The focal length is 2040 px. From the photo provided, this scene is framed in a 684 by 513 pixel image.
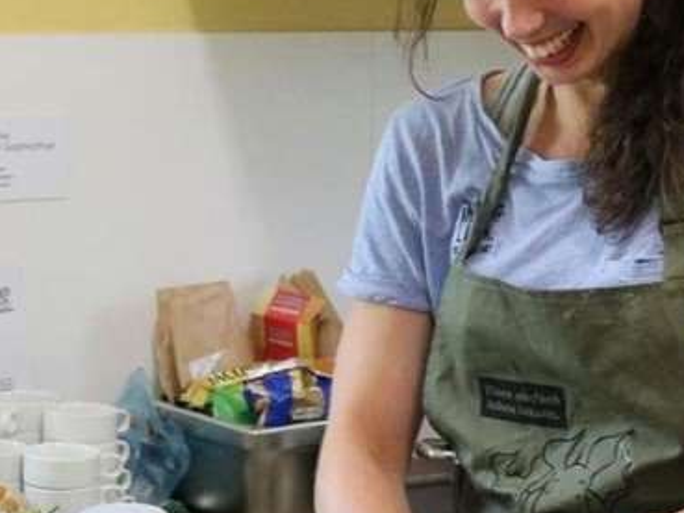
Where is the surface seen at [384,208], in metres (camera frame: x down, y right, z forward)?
(-0.05, 0.04, 2.10)

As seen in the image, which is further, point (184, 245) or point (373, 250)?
point (184, 245)

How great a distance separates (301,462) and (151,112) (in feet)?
1.86

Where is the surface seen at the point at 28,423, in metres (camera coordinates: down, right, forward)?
(0.22, -0.42, 2.75)

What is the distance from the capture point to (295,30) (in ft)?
9.98

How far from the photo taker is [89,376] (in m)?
2.93

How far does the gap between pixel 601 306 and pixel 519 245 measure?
0.39ft

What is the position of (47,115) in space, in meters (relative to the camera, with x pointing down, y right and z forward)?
(-0.20, -0.41, 2.87)

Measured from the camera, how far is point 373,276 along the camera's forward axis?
2.10 m

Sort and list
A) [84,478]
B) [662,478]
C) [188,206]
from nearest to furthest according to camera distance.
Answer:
[662,478] → [84,478] → [188,206]

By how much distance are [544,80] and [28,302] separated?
1115 millimetres

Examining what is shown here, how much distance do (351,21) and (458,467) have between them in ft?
3.78

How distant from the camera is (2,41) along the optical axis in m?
2.84

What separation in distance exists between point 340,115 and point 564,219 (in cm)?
113

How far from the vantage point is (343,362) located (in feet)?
6.95

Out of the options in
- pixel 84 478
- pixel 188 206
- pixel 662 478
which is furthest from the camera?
pixel 188 206

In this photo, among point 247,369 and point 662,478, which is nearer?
point 662,478

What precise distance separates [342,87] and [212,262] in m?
0.33

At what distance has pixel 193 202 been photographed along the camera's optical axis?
299 cm

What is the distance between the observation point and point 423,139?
6.87 feet

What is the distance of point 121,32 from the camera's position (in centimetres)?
291

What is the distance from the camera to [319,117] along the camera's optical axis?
308 cm
